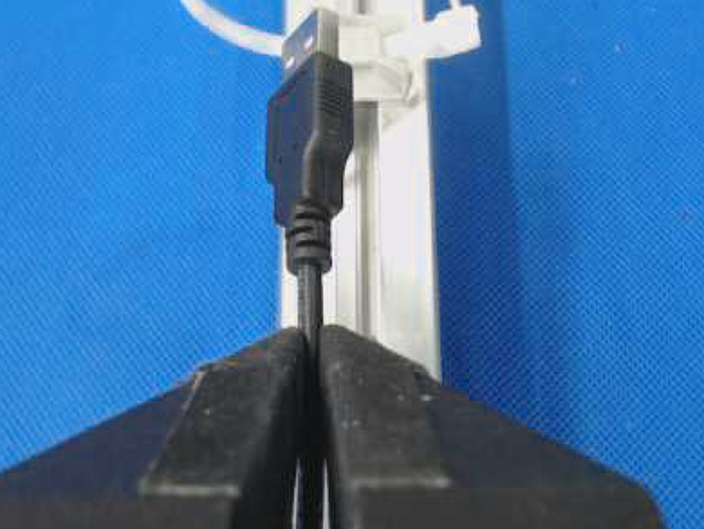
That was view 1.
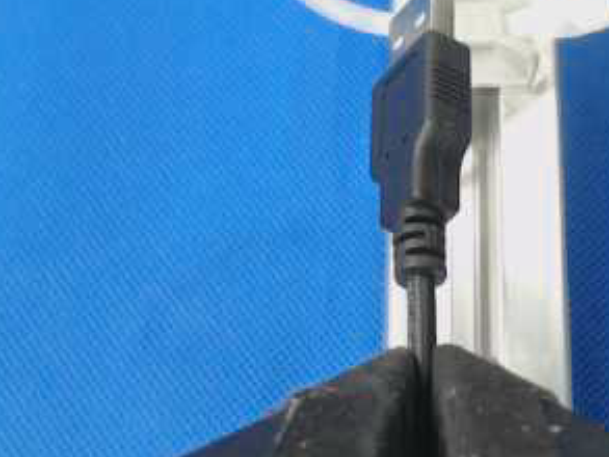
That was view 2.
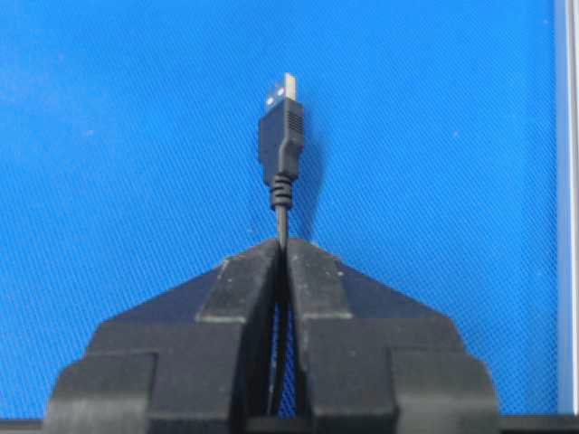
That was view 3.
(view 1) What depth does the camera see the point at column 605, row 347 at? 240 mm
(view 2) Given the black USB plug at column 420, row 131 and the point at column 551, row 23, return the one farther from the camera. the point at column 551, row 23
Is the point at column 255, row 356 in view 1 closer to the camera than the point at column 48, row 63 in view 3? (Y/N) Y
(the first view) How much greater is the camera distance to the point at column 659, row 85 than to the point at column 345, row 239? 44 mm
